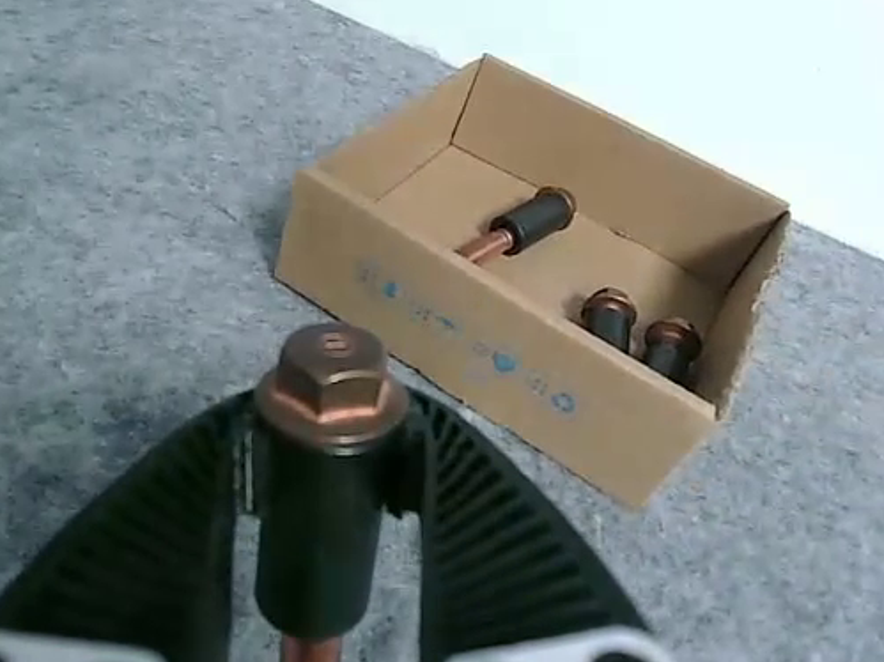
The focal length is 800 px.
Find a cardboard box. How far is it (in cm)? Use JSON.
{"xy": [668, 229], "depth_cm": 36.4}
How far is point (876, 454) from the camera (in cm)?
30.6
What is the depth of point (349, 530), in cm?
11.6
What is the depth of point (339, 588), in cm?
12.1
